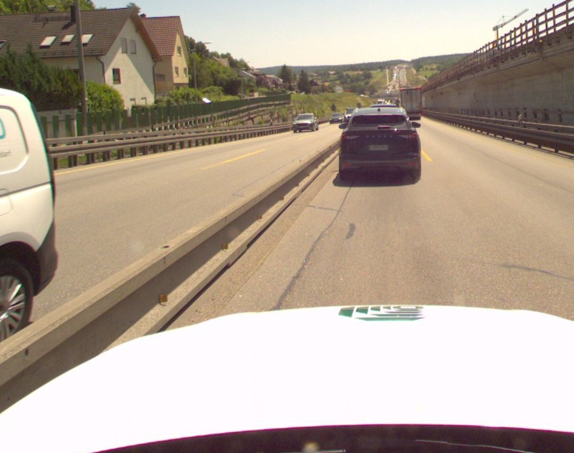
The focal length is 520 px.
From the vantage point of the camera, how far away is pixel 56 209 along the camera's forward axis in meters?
4.29

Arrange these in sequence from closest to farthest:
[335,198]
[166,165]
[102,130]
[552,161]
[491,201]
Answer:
1. [102,130]
2. [491,201]
3. [335,198]
4. [552,161]
5. [166,165]

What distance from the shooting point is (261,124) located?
44.1 metres

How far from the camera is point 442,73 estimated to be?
68.7 meters

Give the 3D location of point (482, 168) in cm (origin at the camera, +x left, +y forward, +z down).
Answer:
(-493, 1250, -137)

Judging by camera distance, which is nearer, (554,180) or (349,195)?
(349,195)

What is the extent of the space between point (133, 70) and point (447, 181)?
149 feet

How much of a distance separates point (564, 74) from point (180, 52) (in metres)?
55.5

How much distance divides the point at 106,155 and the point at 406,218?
4064 millimetres

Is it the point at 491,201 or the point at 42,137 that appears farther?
the point at 491,201

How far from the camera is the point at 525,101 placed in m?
31.3

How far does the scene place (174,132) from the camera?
24979 mm

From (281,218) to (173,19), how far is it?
2609 inches

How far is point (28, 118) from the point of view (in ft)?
13.4

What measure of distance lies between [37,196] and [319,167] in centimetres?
931

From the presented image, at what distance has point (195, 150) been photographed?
2495 centimetres

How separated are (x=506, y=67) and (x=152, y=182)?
27.1 m

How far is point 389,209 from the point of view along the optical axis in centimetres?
791

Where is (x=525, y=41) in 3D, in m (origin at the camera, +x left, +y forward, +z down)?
(-12.98, 25.44, -9.71)

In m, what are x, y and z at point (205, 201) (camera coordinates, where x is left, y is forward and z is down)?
(1.39, 9.82, -0.51)

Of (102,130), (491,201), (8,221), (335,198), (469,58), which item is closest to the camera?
(8,221)

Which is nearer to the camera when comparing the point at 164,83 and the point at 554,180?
the point at 554,180

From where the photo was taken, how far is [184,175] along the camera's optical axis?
45.7 feet
